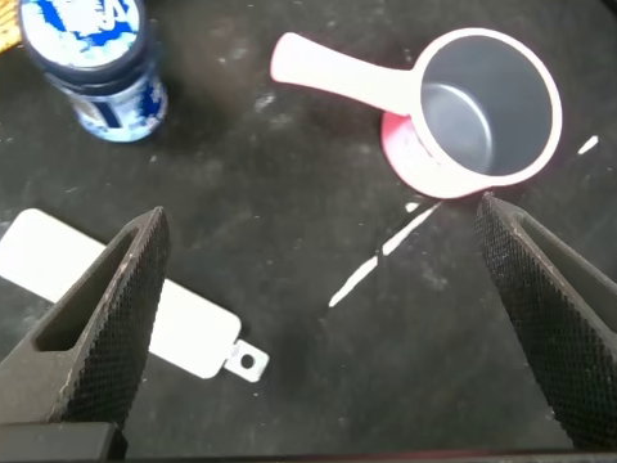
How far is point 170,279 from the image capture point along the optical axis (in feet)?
0.741

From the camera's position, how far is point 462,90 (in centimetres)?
27.5

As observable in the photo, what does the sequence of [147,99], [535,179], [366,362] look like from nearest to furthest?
[147,99]
[366,362]
[535,179]

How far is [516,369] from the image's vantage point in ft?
0.875

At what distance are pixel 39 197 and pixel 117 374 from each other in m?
0.179

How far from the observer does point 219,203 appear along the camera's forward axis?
0.780ft

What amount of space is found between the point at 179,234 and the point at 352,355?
0.399 ft

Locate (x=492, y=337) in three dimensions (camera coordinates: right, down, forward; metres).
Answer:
(0.116, 0.067, 0.266)

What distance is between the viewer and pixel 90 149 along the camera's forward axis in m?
0.224

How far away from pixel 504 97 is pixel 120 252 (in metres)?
0.249

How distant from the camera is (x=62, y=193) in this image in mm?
218

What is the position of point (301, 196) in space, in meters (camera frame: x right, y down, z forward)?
(-0.005, -0.021, 0.250)

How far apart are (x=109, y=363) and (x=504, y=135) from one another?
264 mm

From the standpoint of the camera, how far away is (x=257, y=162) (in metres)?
0.246

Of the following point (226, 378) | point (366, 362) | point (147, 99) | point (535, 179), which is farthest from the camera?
point (535, 179)

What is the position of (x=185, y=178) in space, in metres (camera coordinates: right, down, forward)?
(-0.070, -0.031, 0.235)

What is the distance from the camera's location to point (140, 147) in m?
0.231

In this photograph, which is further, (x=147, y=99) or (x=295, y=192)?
(x=295, y=192)

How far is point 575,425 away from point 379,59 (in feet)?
0.801

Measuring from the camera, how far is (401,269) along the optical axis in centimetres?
25.8

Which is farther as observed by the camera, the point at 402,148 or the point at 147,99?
the point at 402,148

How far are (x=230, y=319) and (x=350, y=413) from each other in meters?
0.089

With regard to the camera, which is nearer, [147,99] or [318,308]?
[147,99]
